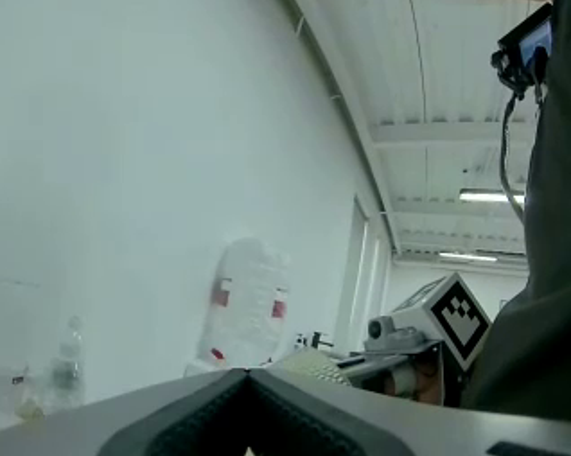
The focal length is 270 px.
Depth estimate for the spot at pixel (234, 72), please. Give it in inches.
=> 42.1 inches
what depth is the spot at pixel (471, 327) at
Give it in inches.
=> 8.5 inches
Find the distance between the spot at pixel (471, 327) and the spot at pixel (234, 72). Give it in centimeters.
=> 120.3 centimeters
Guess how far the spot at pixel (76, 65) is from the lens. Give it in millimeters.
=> 500 millimeters
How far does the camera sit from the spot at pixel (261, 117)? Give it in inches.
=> 49.8 inches
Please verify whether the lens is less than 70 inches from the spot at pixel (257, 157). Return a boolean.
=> true
